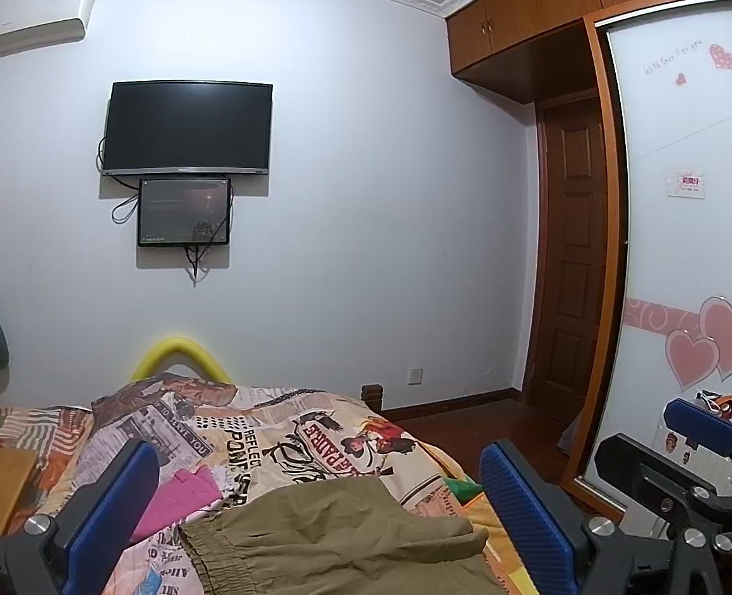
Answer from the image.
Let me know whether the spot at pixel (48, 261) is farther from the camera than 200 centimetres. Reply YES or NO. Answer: NO
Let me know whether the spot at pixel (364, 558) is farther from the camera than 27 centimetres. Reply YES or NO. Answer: YES
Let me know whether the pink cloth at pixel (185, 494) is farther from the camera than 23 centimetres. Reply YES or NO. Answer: YES
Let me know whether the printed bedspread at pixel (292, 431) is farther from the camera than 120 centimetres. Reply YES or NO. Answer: NO
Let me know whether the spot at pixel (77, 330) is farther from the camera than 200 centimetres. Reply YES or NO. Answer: NO
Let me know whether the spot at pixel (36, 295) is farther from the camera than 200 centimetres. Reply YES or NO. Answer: NO
